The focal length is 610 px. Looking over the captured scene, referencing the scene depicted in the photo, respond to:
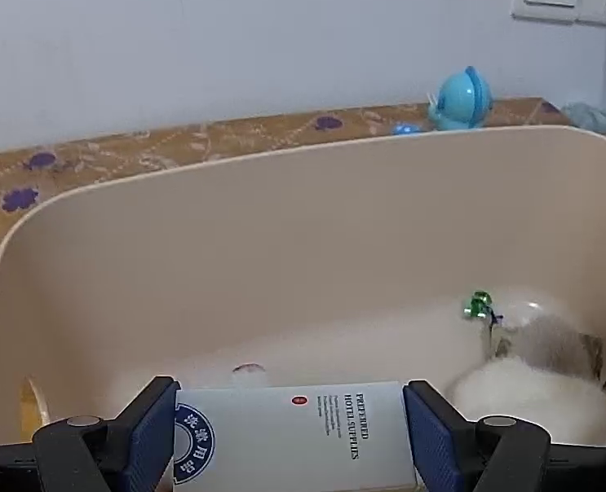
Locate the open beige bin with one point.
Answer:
(295, 212)

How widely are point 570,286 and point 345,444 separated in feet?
0.791

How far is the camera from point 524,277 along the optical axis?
13.26 inches

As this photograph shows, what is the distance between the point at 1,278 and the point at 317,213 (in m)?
0.141

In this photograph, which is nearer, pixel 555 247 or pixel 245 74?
pixel 555 247

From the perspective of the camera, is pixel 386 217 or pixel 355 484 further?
pixel 386 217

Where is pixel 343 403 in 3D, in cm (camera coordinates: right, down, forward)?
(1.0, 3.7, 14.0)

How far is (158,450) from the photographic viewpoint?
11.7cm

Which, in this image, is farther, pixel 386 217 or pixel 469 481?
pixel 386 217

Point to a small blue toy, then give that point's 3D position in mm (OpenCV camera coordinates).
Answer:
(462, 98), at (129, -119, 470)

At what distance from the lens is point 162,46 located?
47.2cm

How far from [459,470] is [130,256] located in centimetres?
18.4

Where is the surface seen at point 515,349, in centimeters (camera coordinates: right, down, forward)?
(9.8, 4.7, 26.6)

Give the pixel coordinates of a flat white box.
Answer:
[295,448]

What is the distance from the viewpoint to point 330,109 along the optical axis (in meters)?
0.559

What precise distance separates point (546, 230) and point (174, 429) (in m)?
0.254

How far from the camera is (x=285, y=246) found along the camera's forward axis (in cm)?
27.8

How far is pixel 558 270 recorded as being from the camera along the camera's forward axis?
12.92 inches

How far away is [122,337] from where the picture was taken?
0.271m

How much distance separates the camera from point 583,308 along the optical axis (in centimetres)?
32.2
